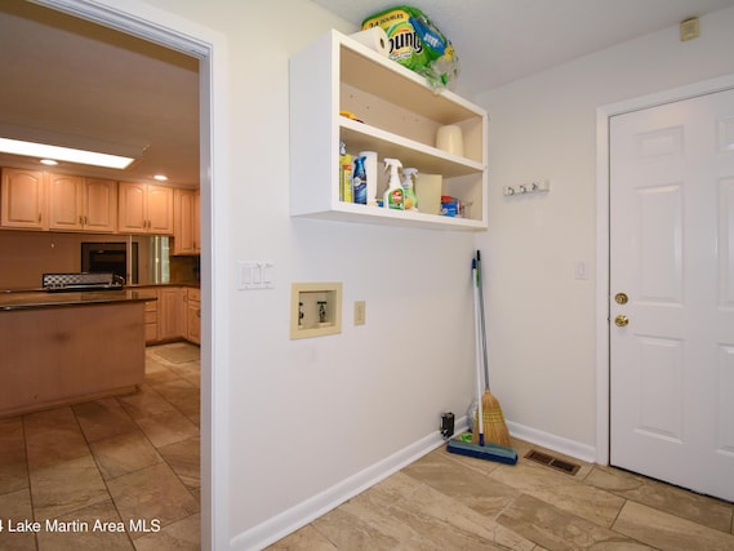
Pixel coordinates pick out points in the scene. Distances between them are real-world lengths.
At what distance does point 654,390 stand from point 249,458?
2.14m

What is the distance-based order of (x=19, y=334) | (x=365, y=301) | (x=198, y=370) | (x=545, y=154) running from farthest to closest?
(x=198, y=370), (x=19, y=334), (x=545, y=154), (x=365, y=301)

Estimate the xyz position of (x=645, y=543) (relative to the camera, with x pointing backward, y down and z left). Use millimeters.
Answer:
(-1656, 1147, -1192)

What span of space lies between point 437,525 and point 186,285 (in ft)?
17.0

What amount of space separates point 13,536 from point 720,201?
146 inches

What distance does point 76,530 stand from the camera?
181cm

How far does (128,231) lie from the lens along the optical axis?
533 centimetres

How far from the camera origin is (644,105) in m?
2.11

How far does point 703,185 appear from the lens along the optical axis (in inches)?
77.1

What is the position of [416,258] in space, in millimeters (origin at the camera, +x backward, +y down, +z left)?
(-2346, -101, -296)

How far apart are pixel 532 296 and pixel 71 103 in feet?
11.4

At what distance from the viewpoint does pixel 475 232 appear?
111 inches

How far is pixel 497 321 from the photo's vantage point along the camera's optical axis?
2.76m

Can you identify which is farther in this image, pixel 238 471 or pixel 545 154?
pixel 545 154

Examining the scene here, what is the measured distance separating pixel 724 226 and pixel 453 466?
6.22 ft

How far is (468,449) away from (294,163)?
1.95 m

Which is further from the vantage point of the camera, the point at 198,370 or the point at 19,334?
the point at 198,370

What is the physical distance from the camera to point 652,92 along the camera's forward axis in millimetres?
2092

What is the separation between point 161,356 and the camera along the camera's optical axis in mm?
5096

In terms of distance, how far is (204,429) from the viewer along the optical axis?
1.54m

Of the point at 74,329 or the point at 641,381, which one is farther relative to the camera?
the point at 74,329

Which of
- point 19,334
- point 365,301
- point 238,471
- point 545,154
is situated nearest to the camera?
point 238,471

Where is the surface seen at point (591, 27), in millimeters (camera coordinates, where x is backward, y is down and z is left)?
(-2004, -1281, -1161)
